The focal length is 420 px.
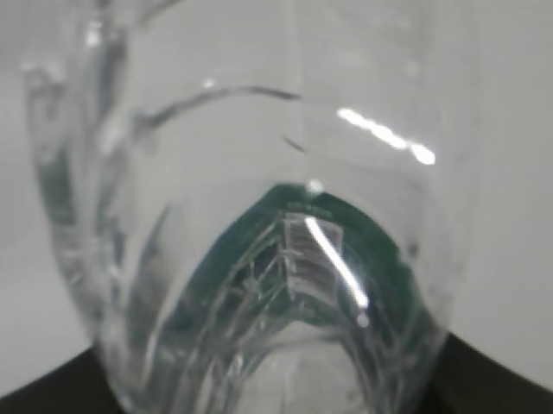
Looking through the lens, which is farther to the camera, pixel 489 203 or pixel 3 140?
pixel 489 203

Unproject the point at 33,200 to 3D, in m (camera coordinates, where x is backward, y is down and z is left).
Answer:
(-0.281, 0.006, 0.161)

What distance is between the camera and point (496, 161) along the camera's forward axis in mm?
350

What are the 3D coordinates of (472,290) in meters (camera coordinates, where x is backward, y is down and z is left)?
(-0.329, 0.076, -0.149)

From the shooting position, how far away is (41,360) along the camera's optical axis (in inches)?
11.72

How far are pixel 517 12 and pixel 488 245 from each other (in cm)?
20.0

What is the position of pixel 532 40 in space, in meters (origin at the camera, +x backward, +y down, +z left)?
(-0.359, -0.127, -0.213)

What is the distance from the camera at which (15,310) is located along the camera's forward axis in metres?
0.273

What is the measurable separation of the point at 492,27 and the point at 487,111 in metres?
0.076

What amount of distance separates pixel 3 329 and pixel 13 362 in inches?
1.06

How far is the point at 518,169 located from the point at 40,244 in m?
0.366

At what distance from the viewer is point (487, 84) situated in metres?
0.360

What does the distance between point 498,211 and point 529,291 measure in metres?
0.065

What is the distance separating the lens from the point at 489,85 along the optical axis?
0.360m

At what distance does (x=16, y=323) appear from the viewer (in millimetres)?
274

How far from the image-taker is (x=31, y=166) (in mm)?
277

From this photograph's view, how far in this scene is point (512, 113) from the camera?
1.164 ft

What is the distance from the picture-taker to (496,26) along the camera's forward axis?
0.366 metres

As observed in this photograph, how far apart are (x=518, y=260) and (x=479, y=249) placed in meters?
0.029
